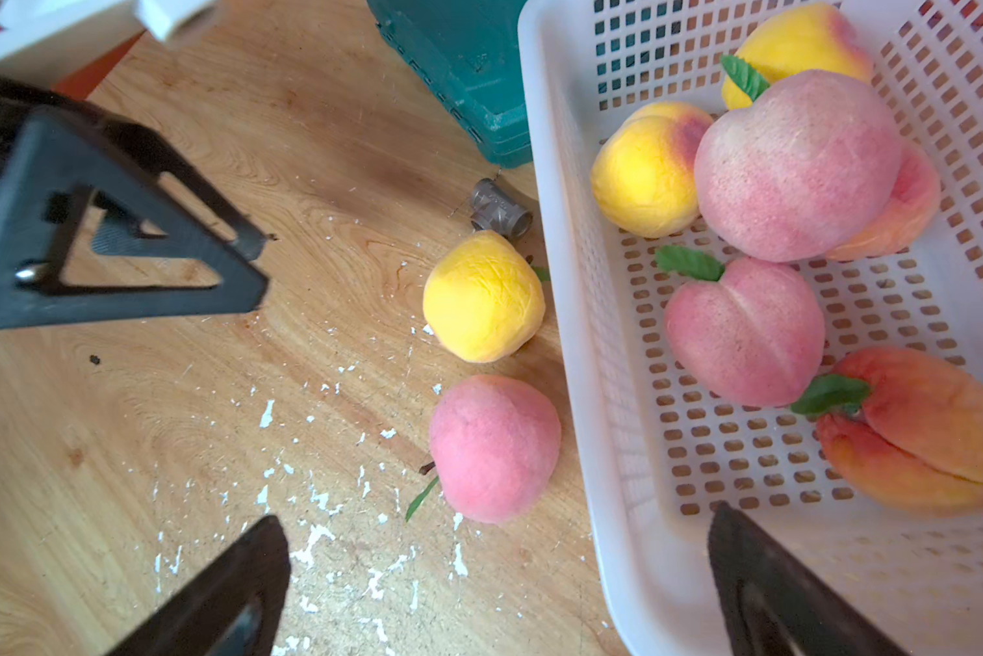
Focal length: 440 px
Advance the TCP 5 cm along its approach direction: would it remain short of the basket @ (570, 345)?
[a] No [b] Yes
[b] Yes
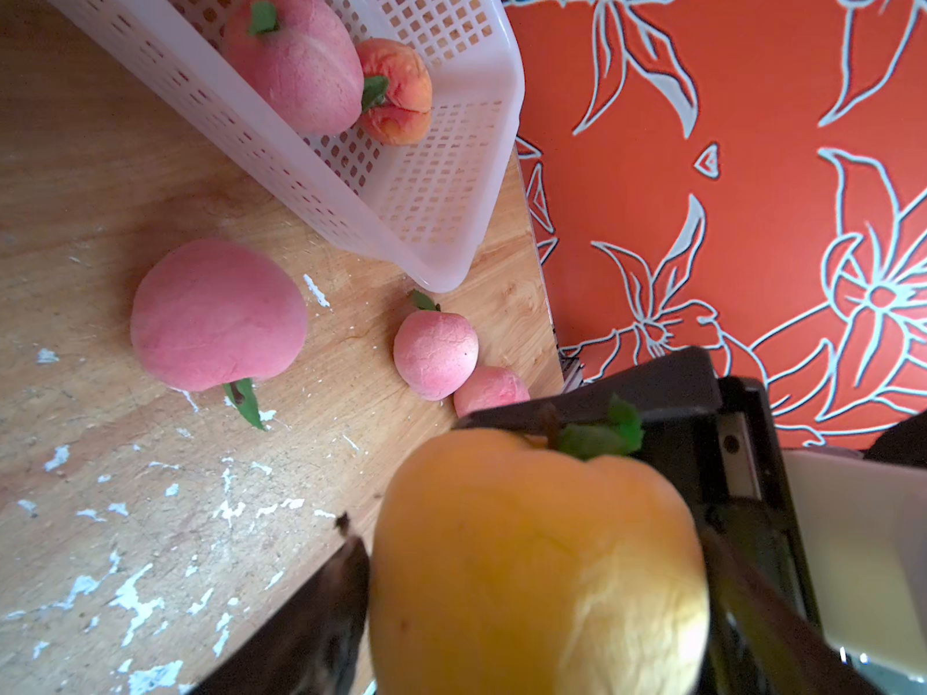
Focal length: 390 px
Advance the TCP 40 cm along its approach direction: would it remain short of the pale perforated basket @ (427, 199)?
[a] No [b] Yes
[a] No
